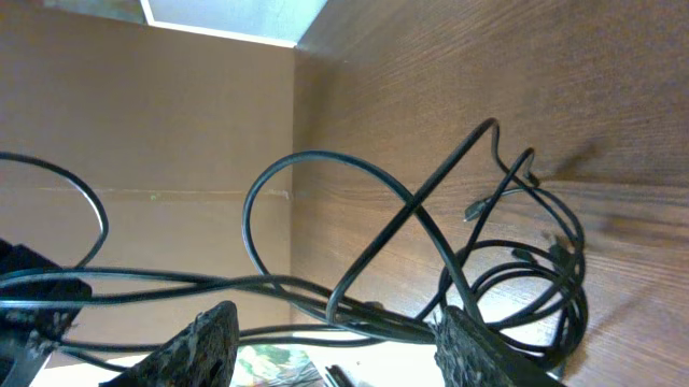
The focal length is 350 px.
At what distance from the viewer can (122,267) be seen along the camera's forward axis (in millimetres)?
821

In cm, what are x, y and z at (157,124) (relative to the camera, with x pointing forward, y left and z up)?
(84.6, 44.8, 16.9)

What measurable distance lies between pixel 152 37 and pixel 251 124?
0.307 metres

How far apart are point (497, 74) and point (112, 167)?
33.13 inches

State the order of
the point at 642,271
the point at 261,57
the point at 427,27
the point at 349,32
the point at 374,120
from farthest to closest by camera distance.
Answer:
the point at 261,57 → the point at 349,32 → the point at 374,120 → the point at 427,27 → the point at 642,271

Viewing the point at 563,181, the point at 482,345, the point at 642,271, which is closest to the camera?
the point at 482,345

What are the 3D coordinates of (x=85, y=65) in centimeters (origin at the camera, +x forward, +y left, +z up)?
(79.1, 58.5, 29.4)

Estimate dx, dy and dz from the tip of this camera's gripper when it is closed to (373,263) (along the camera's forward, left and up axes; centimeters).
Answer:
(43.8, -4.8, -7.3)

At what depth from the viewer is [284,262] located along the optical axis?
97.6 centimetres

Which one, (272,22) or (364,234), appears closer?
(364,234)

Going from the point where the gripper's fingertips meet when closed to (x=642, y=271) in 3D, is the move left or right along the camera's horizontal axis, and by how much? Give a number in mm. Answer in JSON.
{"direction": "right", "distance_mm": 180}

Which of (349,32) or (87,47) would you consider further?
(87,47)

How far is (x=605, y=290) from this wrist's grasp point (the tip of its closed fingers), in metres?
0.218

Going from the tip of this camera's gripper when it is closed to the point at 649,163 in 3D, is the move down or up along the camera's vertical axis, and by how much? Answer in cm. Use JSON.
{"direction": "up", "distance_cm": 5.2}

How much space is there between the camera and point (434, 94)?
39.6 centimetres

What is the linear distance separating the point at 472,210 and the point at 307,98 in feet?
2.037

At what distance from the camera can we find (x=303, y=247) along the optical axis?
2.867ft

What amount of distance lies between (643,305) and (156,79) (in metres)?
0.960

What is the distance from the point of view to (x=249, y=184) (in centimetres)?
93.3

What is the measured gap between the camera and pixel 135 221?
83.0cm

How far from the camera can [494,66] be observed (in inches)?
12.42

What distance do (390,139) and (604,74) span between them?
28.1 centimetres

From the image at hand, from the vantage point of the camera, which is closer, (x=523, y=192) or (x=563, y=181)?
(x=563, y=181)

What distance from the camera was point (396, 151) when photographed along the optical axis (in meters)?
0.473

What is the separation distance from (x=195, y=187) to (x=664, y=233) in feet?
2.884

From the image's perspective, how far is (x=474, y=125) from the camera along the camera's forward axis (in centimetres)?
33.7

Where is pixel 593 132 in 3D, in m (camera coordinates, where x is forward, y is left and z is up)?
(0.234, -0.170, 0.041)
